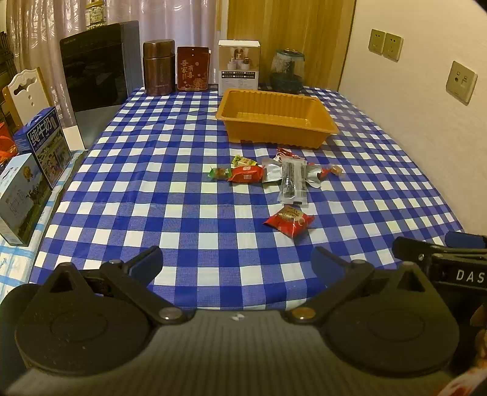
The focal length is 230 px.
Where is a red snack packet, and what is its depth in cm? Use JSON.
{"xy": [289, 220], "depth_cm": 31.4}
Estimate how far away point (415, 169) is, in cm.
48.9
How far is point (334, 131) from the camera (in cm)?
44.9
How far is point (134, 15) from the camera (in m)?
1.12
